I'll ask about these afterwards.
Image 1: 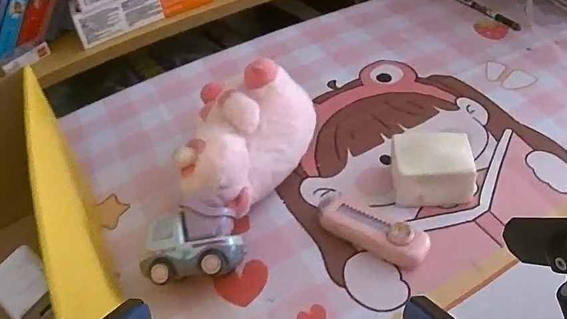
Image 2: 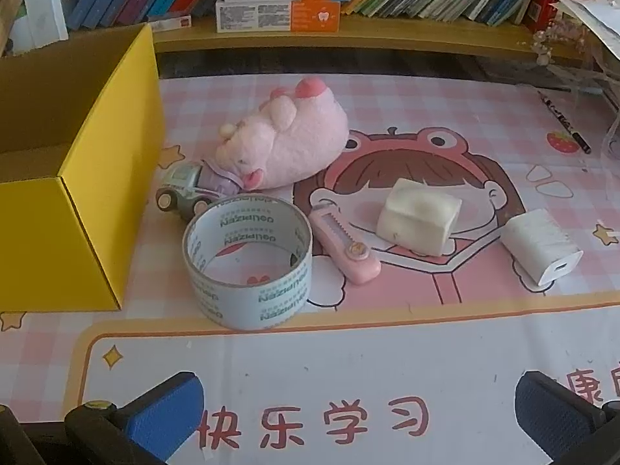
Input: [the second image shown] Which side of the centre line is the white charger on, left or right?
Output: right
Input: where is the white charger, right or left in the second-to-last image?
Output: left
